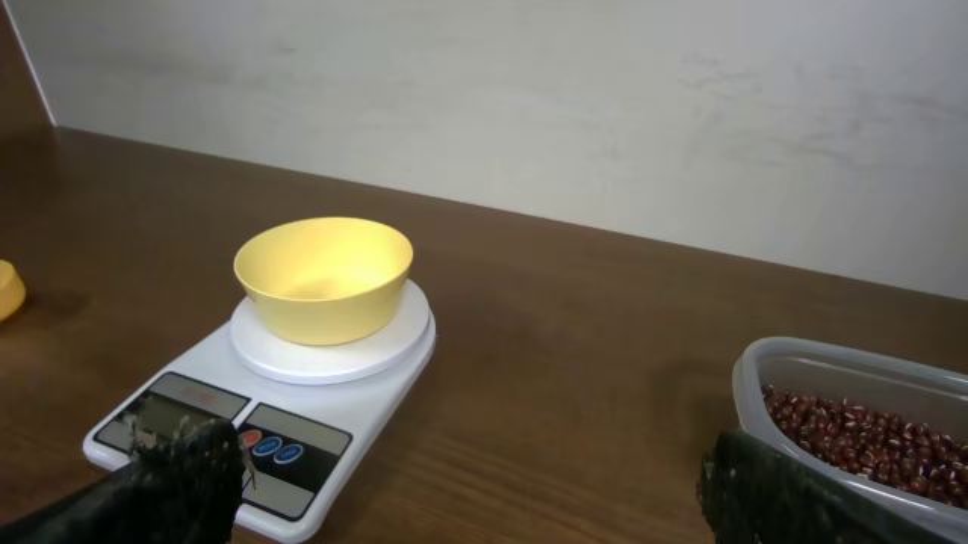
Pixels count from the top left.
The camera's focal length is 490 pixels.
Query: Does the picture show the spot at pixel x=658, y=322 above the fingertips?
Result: yes
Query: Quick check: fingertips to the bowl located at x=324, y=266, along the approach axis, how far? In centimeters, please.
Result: 28.7
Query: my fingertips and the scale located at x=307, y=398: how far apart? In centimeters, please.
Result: 24.2
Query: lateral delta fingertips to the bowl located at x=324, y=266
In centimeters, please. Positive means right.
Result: -12.7
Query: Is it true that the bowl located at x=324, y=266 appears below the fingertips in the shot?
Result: no
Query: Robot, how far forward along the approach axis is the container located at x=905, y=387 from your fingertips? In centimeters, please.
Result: 16.3
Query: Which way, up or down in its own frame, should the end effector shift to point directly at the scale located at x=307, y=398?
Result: down
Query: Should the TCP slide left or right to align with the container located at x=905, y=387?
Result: right
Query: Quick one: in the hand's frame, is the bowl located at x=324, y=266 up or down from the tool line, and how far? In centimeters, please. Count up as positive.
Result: -8.9
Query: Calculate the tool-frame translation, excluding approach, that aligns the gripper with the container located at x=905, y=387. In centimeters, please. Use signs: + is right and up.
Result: (25.0, -11.1)
